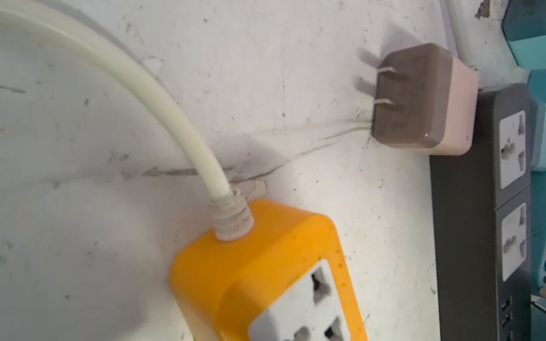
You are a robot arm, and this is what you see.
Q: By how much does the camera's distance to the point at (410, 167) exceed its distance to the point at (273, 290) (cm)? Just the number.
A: 10
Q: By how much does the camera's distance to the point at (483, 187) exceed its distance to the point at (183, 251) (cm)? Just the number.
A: 8
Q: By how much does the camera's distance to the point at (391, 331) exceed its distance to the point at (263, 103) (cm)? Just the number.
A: 6
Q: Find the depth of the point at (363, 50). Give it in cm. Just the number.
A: 16
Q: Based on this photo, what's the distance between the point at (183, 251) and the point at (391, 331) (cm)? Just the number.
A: 14
